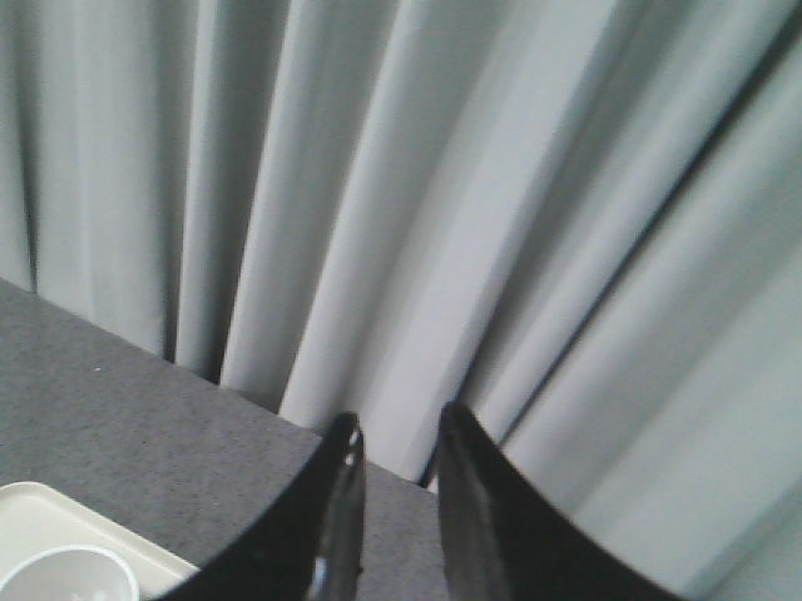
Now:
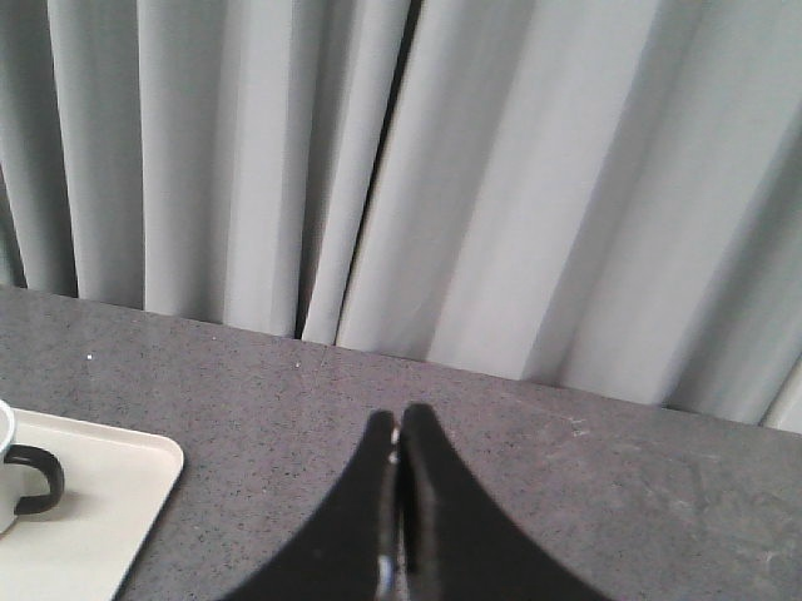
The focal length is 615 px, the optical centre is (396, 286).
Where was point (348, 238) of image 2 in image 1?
[515, 412]
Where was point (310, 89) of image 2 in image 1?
[516, 258]
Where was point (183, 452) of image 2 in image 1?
out of view
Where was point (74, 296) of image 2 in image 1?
[216, 375]
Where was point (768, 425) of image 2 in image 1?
out of view
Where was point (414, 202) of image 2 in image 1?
[602, 396]
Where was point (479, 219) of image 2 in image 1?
[671, 423]
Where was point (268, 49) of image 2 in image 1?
[483, 213]
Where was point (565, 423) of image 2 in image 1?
out of view
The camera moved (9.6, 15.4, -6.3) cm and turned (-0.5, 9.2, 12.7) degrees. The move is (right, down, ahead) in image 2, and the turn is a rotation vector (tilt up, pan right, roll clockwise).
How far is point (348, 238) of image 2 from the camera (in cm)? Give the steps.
Same point in image 1: (515, 412)
Lens distortion: small
Without the rotation = (515, 412) rotated by (0.5, -9.2, -12.7) degrees = (439, 386)
Shift in y = 386 - 238 = 148 px
Pixels from centre = 386 - 286 = 100 px
Depth = (focal length × move down - pixels from centre × move ahead) / shift = (615 × 15.4 - 100 × (-6.3)) / 148 = (9471 - (-630)) / 148 = 10101 / 148 = 68.2 cm
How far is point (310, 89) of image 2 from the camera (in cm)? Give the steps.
Same point in image 1: (516, 258)
Lens distortion: small
Without the rotation = (516, 258) rotated by (0.5, -9.2, -12.7) degrees = (407, 239)
Shift in y = 239 - 89 = 150 px
Pixels from centre = 239 - 286 = -47 px
Depth = (focal length × move down - pixels from centre × move ahead) / shift = (615 × 15.4 - (-47) × (-6.3)) / 150 = (9471 - 296.1) / 150 = 9174.9 / 150 = 61.2 cm
